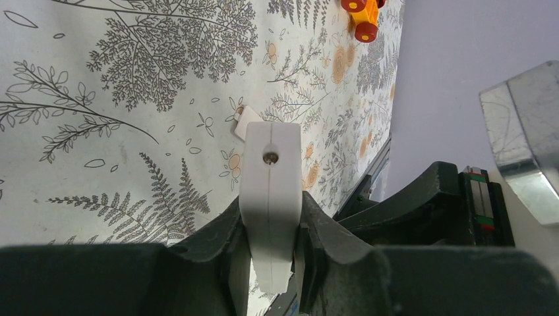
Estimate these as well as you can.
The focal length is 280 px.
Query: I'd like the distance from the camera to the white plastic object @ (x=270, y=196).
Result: Depth: 3.6 inches.
